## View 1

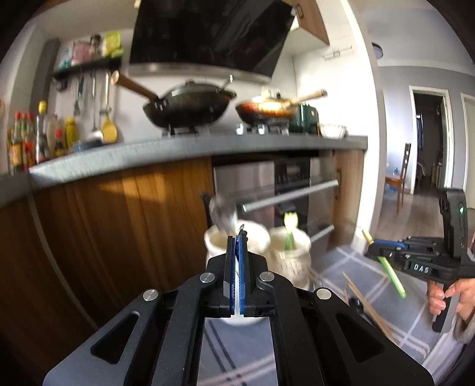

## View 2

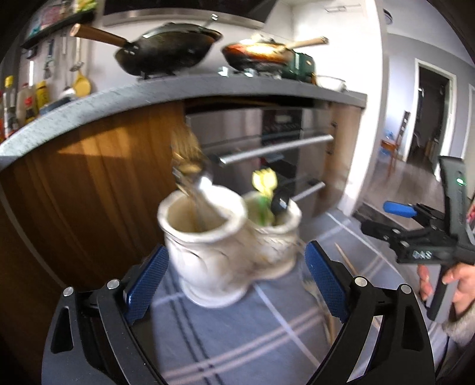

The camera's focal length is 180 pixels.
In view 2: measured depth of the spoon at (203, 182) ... 20.0 cm
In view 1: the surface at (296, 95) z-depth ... 128.1 cm
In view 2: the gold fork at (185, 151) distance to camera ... 17.7 cm
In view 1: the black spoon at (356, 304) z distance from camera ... 23.2 cm
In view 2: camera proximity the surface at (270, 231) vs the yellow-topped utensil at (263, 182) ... The surface at (270, 231)
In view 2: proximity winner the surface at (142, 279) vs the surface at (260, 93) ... The surface at (142, 279)
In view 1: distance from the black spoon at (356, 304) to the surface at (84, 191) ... 57.9 cm
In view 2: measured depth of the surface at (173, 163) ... 17.8 cm
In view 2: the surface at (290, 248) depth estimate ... 22.2 cm
